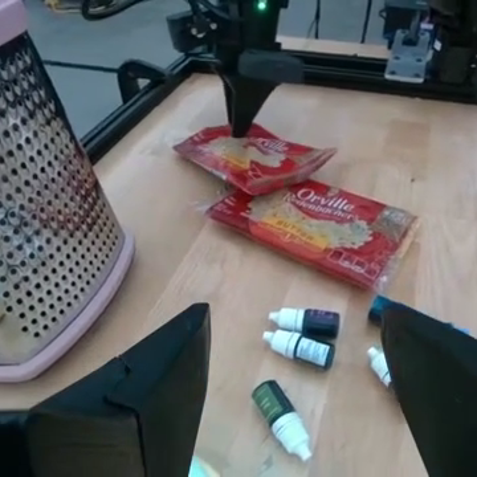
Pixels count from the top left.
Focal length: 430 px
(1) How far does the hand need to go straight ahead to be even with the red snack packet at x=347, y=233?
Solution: About 0.243 m.
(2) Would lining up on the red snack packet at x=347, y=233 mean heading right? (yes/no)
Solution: Yes.
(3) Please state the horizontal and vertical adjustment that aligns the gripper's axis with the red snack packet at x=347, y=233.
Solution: 0.066 m to the right, then 0.060 m down.
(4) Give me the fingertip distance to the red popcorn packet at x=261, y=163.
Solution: 0.329 m.
